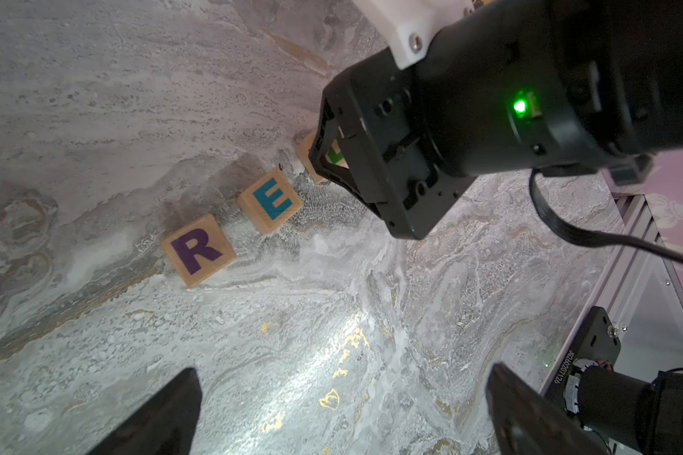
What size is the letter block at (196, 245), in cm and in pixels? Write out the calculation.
Physical size ≈ 2.9 cm
Edges: (184, 226), (214, 272)
Size in pixels = √((214 - 184)² + (272 - 226)²) = 55 px
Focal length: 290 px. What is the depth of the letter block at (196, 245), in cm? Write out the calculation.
Distance from the camera = focal length · physical size / size in pixels = 290 · 2.9 / 55 = 15.3 cm
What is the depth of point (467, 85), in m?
0.091
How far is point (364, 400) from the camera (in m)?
0.232
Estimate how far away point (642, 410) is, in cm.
27.9
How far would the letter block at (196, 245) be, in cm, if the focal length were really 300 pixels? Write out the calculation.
Distance from the camera = focal length · physical size / size in pixels = 300 · 2.9 / 55 = 15.8 cm
